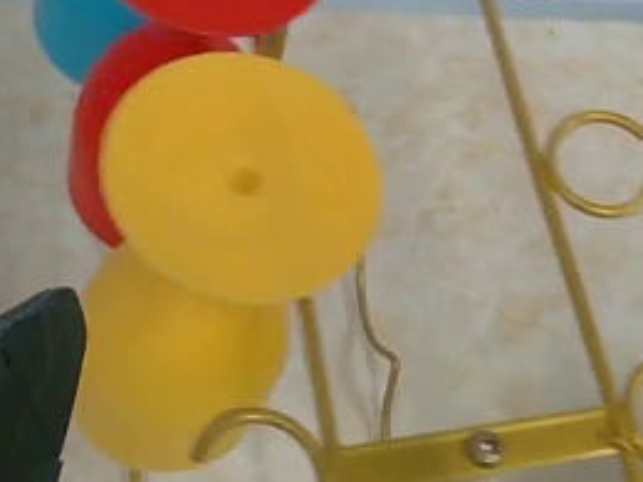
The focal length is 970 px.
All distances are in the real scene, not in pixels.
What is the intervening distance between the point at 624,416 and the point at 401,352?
0.362 meters

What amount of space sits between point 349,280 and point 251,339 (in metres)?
0.305

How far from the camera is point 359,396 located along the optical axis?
1.952 feet

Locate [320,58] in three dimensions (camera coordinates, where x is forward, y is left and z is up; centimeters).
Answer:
(69.8, 0.1, 13.3)

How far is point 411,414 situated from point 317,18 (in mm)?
301

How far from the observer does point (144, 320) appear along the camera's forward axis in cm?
31.6

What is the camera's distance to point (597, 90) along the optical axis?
29.26 inches

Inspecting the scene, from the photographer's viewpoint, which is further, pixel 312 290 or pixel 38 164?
pixel 38 164

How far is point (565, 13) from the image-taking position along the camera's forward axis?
0.772 metres

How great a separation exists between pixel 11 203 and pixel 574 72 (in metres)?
0.430

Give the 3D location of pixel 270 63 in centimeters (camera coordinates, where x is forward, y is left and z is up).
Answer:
(27.1, 1.4, 5.0)

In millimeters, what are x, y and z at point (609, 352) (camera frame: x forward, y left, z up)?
(645, -193, -74)

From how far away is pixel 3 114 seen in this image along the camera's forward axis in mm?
624

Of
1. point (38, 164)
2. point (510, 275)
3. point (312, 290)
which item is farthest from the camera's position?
point (510, 275)

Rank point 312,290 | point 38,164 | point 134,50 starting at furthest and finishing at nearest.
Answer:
point 38,164, point 134,50, point 312,290

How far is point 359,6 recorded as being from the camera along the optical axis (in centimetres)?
72.8

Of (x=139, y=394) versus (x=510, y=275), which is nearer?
(x=139, y=394)

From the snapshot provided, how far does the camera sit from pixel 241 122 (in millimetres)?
262

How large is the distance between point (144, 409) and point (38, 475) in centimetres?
20.3

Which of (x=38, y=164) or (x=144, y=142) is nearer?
(x=144, y=142)

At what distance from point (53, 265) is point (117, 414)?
267 millimetres

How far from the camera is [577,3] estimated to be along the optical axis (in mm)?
780

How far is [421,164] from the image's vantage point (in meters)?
0.678
